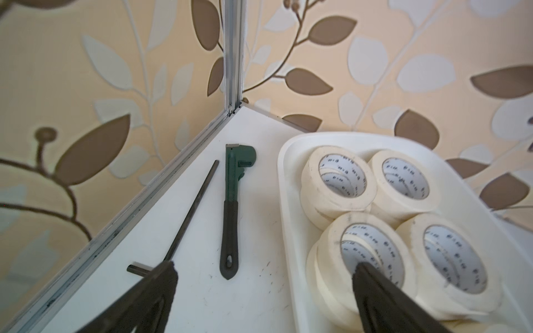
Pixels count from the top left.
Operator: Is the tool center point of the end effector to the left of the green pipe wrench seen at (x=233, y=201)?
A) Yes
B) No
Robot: B
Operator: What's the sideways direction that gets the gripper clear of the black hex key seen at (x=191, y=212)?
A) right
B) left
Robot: A
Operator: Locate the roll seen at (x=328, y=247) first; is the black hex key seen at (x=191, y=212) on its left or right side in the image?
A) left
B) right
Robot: A
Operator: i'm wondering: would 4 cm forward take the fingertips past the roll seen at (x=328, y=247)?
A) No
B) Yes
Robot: A
